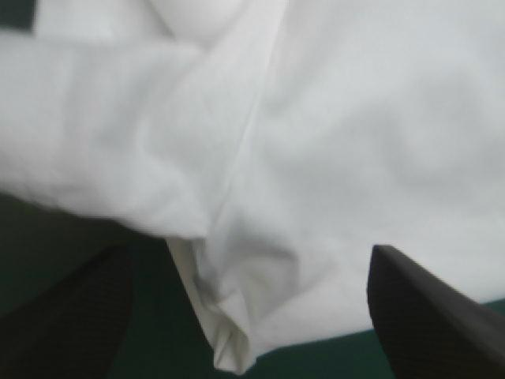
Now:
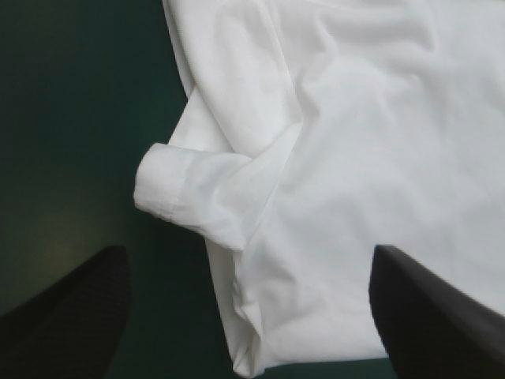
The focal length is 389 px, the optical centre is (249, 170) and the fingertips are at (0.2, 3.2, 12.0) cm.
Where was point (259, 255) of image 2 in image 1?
[235, 234]
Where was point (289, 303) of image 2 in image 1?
[285, 284]
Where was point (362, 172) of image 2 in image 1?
[407, 56]
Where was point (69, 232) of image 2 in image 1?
out of view
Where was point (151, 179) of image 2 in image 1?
out of view
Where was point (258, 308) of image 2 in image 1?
[241, 297]
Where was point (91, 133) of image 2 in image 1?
out of view
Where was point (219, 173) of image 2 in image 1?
[140, 94]
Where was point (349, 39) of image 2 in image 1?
out of view
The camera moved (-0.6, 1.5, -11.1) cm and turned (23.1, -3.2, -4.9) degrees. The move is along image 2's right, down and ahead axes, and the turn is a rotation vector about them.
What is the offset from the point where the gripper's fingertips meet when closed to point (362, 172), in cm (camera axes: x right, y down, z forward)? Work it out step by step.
Same point in image 1: (407, 56)
Lens distortion: small
Without the rotation = (407, 56) rotated by (-23.1, 3.2, 4.9) degrees = (431, 230)
Shift in x = 431 − 362 = 69 px
Pixels from centre = 431 − 249 = 182 px
Depth = (focal length × move right − pixels from centre × move ahead) / shift = (389 × (-0.6) − 182 × (-11.1)) / 69 = (-233.4 − (-2020.2)) / 69 = 1786.8 / 69 = 25.9 cm
Right of the camera = (x − centre x) × depth / focal length = (362 − 249) × 25.9 / 389 = 7.5 cm
Down from the camera = (y − centre y) × depth / focal length = (172 − 170) × 25.9 / 389 = 0.1 cm
From the fingertips = (right, down, depth) − fingertips = (7.5, 0.1, 25.9) − (0.2, 3.2, 12.0) = (7.3, -3.1, 13.9) cm
Between the fingers? no
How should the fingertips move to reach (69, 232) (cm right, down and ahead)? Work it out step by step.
Same point in image 1: out of view, so can't triangulate
Estimated depth ≈ 25.0 cm
Right of the camera ≈ -11.4 cm
Down from the camera ≈ 4.0 cm
From the fingertips = (right, down, depth) − fingertips = (-11.4, 4.0, 25.0) − (0.2, 3.2, 12.0) = (-11.6, 0.8, 13.0) cm
Between the fingers? no
